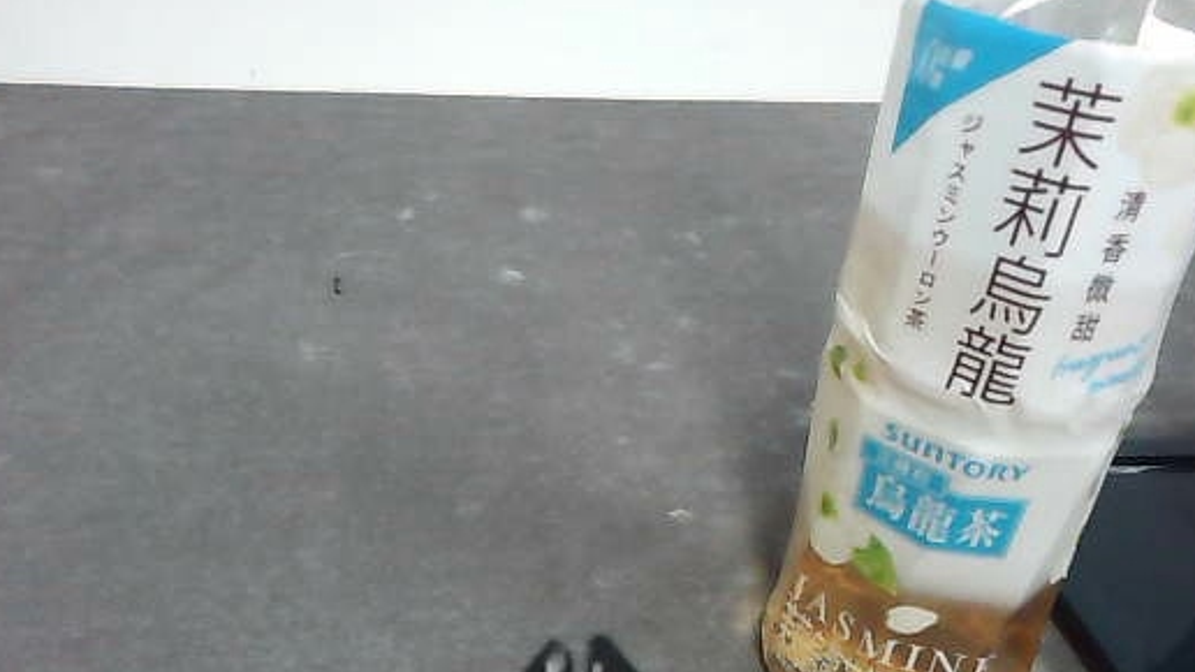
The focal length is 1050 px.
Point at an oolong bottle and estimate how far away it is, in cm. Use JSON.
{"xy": [1080, 63], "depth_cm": 16.9}
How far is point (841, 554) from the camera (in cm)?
24.2
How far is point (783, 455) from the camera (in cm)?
36.7
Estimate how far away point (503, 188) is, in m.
0.555
